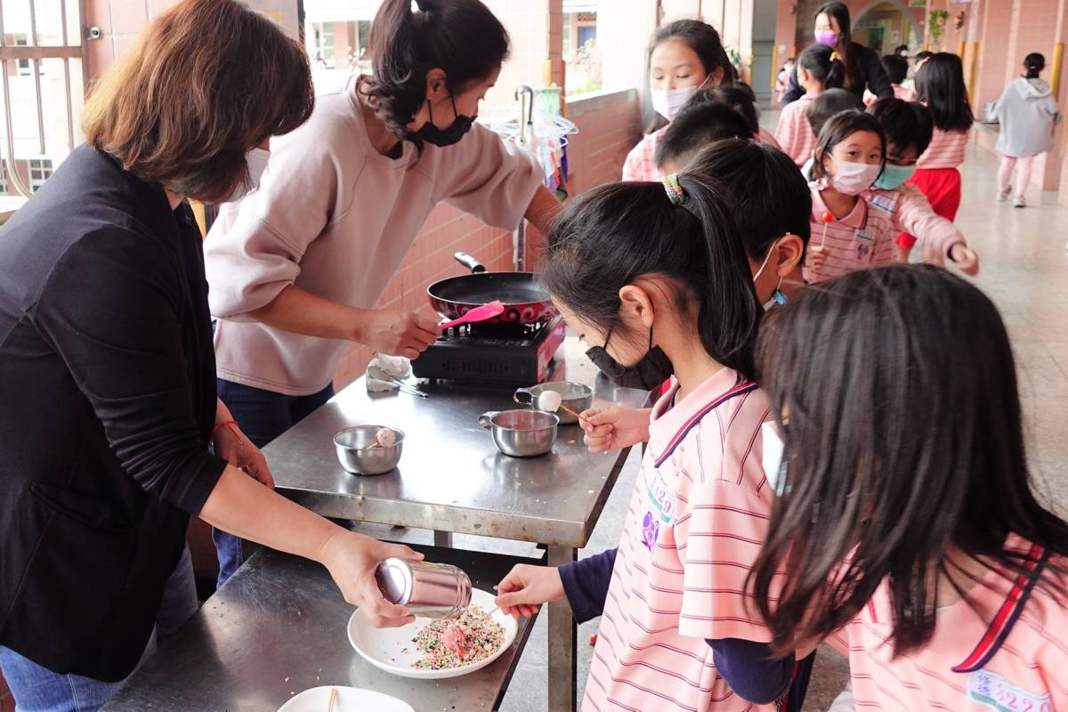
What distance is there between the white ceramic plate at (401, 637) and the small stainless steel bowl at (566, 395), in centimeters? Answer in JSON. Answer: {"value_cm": 65.9}
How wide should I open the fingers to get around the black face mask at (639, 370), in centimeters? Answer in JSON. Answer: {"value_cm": 11.9}
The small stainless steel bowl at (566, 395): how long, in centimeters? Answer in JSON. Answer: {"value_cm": 13.8}
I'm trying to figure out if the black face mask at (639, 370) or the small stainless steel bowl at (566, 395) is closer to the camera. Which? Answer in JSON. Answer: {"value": "black face mask"}
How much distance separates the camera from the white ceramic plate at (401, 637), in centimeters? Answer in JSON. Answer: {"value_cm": 203.1}
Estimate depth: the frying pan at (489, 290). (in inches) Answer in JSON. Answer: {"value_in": 111.5}
